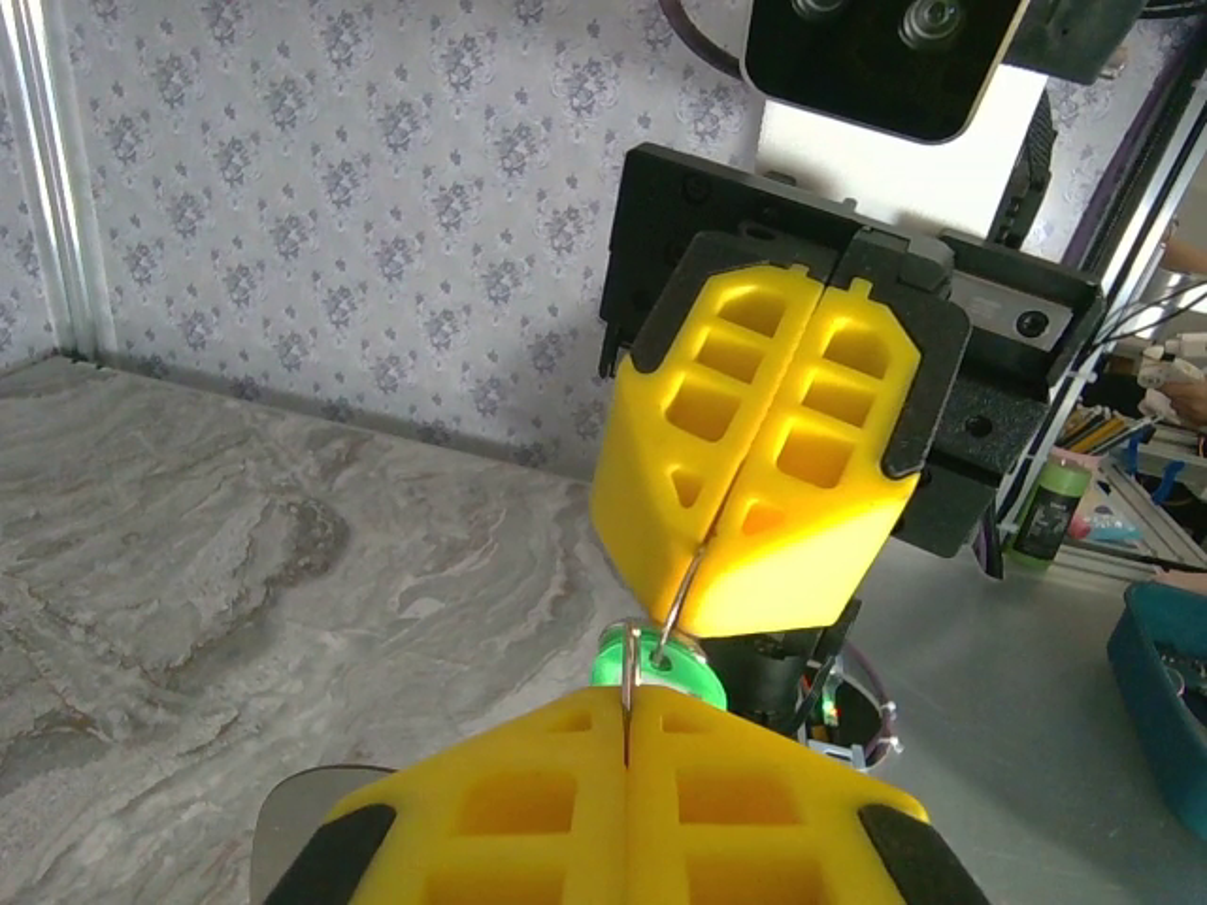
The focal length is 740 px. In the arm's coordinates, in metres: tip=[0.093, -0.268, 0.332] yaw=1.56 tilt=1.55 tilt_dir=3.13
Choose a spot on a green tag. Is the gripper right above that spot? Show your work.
Green tag: at (685, 670)
Going straight down, the gripper lands: below the picture
Offset right in the picture ≈ 0.010 m
Offset up in the picture ≈ 0.015 m
Picture right, in the arm's axes = (cos(yaw), sin(yaw)) = (cos(1.56), sin(1.56)) = (0.011, 1.000)
Picture up, in the arm's axes = (-sin(yaw), cos(yaw)) = (-1.000, 0.011)
Move = offset right × picture right + offset up × picture up = 0.010 × (0.011, 1.000) + 0.015 × (-1.000, 0.011) = (-0.015, 0.010) m
Target = tip + move = (0.093, -0.268) + (-0.015, 0.010) = (0.078, -0.258) m
Distance to move = √((-0.015)² + 0.010²) = 0.018 m
Lined up (within 0.02 m)? 0.018 < 0.02, so yes
